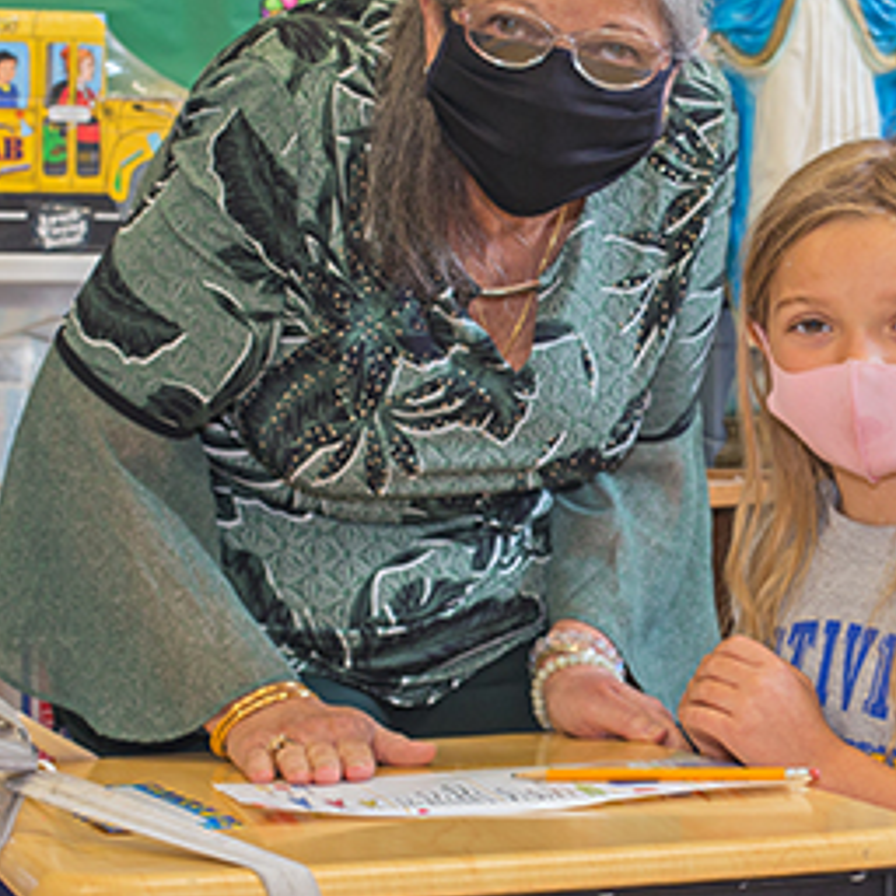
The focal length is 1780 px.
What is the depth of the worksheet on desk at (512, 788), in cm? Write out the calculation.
Edges: (237, 802), (807, 781)
Real size across the line of sight ≈ 27.1 cm
Apparent size = √((807 - 237)² + (802 - 781)²) = 570 px
Distance from the camera = focal length × real size / apparent size = 1780 × 27.1 / 570 = 84.6 cm
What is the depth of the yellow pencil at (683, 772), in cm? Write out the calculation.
Edges: (521, 774), (811, 774)
Real size across the line of sight ≈ 14.9 cm
Apparent size = 811 - 521 = 290 px
Distance from the camera = focal length × real size / apparent size = 1780 × 14.9 / 290 = 91.5 cm
